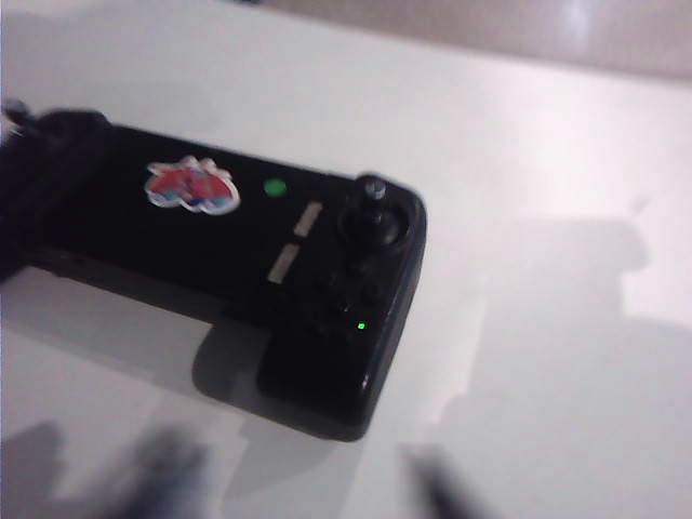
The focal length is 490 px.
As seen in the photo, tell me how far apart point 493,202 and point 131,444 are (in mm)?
193

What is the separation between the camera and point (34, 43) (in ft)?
1.207

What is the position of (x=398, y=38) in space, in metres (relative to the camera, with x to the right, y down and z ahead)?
(0.033, -0.155, 0.349)

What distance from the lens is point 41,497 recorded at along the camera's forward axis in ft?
0.569

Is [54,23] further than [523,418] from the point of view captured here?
Yes

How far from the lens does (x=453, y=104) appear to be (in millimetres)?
299

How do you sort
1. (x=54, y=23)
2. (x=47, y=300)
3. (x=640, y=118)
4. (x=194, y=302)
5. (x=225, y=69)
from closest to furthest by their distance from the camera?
(x=194, y=302) < (x=47, y=300) < (x=640, y=118) < (x=225, y=69) < (x=54, y=23)

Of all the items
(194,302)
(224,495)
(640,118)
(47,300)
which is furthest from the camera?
(640,118)

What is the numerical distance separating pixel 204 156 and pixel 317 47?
15.4cm

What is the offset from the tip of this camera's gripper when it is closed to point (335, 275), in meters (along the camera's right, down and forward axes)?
(0.003, -0.031, 0.086)

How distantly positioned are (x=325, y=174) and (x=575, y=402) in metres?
0.139

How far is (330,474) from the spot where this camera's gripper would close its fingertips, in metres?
0.086

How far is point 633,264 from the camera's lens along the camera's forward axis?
0.220 m

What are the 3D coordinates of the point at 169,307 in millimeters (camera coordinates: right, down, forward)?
(-80, 22, 215)

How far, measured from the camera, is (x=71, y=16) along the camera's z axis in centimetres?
39.0

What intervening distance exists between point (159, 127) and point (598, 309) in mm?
260

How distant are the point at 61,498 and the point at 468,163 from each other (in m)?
0.234

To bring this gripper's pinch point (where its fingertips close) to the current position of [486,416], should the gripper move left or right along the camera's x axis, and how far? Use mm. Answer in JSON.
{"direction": "right", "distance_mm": 58}

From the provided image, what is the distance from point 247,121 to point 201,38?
10.9cm

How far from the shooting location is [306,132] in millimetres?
291

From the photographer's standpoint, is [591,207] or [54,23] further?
[54,23]

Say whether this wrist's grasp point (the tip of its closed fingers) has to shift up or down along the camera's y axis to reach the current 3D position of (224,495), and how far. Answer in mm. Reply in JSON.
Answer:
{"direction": "down", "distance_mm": 45}

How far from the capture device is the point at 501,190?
0.253m

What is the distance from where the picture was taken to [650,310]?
205 mm

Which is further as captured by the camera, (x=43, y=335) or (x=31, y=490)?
(x=43, y=335)

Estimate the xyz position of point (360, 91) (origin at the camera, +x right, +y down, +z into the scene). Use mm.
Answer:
(5, -106, 313)

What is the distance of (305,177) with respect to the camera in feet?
0.741
